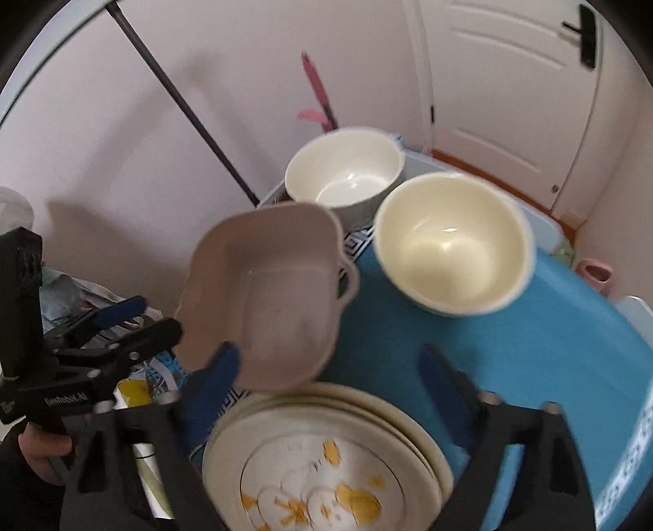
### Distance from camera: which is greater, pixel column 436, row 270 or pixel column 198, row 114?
pixel column 198, row 114

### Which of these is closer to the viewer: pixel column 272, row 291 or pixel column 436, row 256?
pixel column 436, row 256

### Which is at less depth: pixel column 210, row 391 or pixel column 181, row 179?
pixel column 210, row 391

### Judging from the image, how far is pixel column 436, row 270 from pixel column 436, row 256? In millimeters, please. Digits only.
12

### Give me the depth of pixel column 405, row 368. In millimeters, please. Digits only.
182

